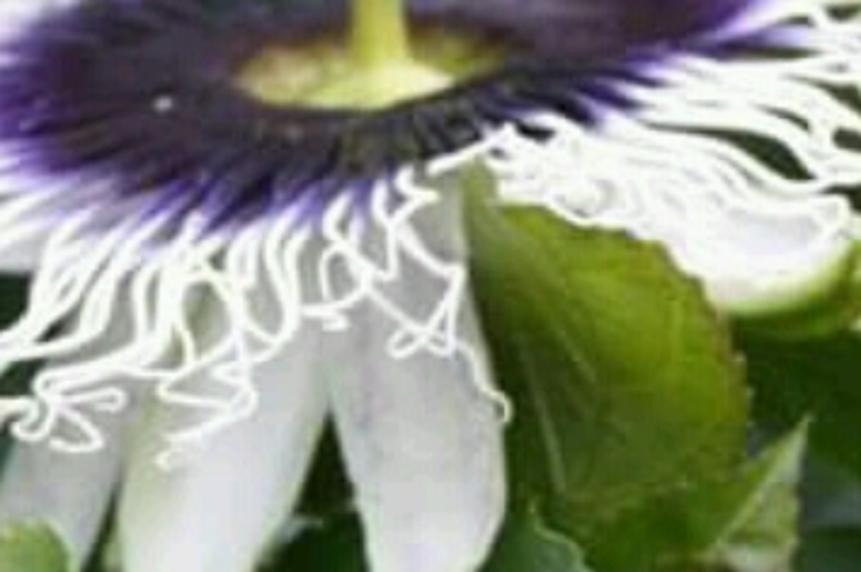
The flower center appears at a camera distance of 10.9 inches.
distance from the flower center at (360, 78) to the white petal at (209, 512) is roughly 1.1 inches
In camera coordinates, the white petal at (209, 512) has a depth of 10.1 inches.
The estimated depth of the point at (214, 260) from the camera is 10.4 inches.
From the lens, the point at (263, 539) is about 10.1 inches away.
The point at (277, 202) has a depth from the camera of 10.5 inches.
